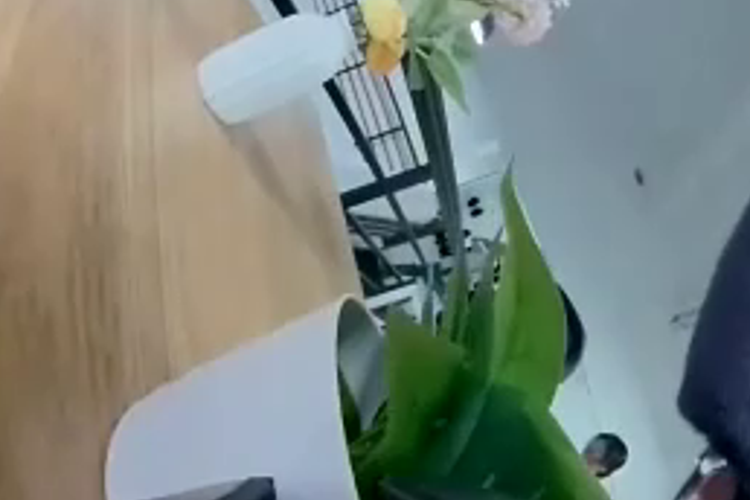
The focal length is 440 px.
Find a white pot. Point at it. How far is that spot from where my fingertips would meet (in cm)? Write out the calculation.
Where the fingertips would meet: at (344, 464), depth ~ 11.0 cm
White pot: at (280, 62), depth ~ 31.4 cm
Ahead = object depth - fingertip depth = 31.4 - 11.0 = 20.4 cm
Right of the fingertips ~ -3.4 cm
Down from the fingertips ~ -20.5 cm
Total distance = sqrt(ahead**2 + right**2 + down**2) = sqrt(20.4**2 + (-3.4)**2 + (-20.5)**2) = 29.1 cm
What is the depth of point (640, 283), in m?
4.63
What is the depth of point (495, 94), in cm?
578.5
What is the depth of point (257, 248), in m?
0.35
